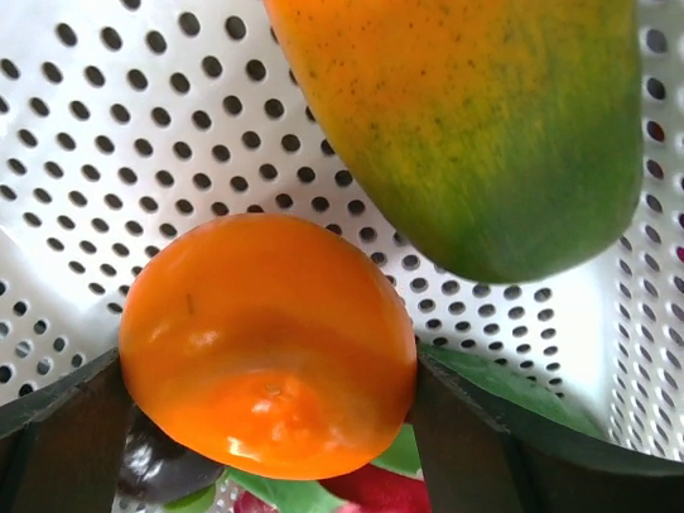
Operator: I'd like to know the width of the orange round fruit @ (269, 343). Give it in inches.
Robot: 3.1 inches.
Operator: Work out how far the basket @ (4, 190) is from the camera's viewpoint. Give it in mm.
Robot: 167 millimetres.
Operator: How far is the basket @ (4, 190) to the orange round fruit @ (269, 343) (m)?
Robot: 0.118 metres.
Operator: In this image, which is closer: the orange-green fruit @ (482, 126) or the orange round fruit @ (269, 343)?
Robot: The orange-green fruit.
